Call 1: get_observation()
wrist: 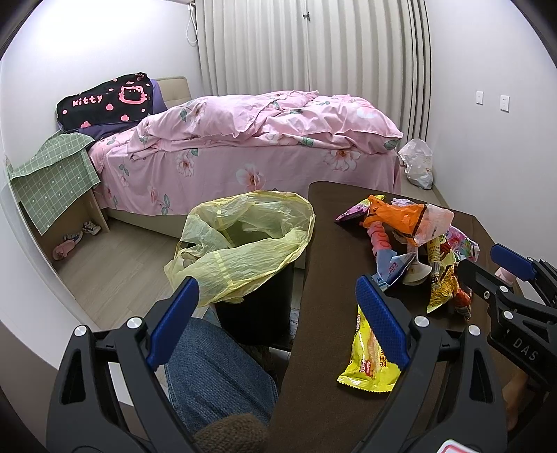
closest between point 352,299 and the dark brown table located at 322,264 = point 352,299
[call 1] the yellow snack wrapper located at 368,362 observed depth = 0.172 m
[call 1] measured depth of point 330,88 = 1.930 m
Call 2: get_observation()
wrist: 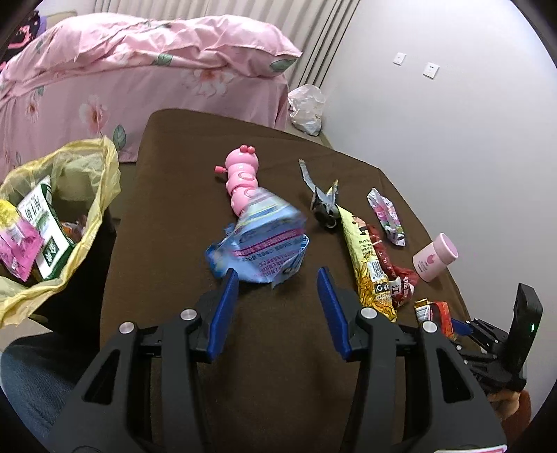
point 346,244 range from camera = 0.245 m
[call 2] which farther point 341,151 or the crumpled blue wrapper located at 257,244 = point 341,151
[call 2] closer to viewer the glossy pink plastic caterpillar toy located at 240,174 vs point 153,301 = point 153,301
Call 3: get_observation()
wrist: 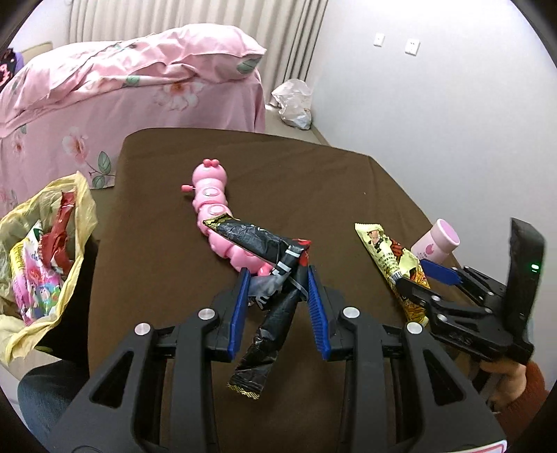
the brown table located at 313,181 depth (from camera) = 0.321 m
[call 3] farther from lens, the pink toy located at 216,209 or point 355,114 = point 355,114
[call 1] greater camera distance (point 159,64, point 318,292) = point 159,64
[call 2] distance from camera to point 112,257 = 0.128 m
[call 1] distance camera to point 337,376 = 0.178 m
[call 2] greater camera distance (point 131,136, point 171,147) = point 131,136
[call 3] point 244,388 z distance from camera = 0.083 m
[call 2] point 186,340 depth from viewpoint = 0.062 m
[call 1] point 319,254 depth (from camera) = 0.334 m
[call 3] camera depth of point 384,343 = 0.063 m
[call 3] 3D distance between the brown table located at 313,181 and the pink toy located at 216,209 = 0.180 m
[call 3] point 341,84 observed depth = 1.286 m
